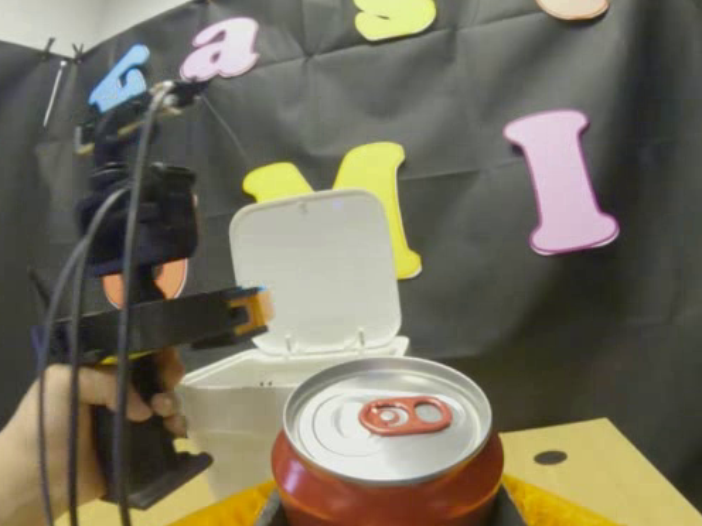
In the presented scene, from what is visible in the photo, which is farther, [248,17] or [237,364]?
[248,17]

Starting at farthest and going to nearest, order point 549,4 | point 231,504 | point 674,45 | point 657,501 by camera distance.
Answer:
point 549,4 > point 674,45 > point 657,501 > point 231,504

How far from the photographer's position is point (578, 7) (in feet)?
2.38

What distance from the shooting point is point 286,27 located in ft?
3.24

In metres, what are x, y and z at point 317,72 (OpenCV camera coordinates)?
(-0.084, -0.492, 0.945)

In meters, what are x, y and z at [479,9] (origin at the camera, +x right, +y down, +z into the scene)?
(0.265, -0.648, 0.826)

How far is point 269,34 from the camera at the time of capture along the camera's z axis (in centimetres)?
100.1

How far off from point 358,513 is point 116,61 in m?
1.52

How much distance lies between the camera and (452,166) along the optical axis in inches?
32.45

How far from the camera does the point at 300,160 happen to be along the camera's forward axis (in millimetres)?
931

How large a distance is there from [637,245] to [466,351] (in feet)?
1.27

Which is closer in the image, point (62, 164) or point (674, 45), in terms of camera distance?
point (674, 45)

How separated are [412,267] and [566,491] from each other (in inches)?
20.45

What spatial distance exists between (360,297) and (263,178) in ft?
1.82

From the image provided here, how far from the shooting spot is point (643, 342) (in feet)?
2.23

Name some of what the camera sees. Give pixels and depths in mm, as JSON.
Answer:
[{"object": "pop can", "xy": [388, 502], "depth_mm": 90}, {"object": "desk", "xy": [616, 481], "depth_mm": 472}]

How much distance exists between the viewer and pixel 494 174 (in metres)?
0.79

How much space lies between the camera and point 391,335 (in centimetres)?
49.1
